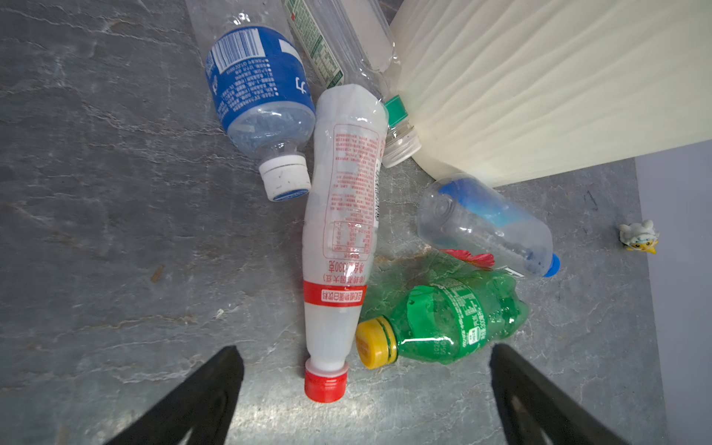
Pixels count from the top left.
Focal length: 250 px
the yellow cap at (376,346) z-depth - 6.8 inches
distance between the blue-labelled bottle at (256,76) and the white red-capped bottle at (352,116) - 2.4 inches
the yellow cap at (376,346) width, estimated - 1.2 inches
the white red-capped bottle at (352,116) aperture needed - 2.0 inches
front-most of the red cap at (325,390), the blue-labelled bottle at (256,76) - the blue-labelled bottle
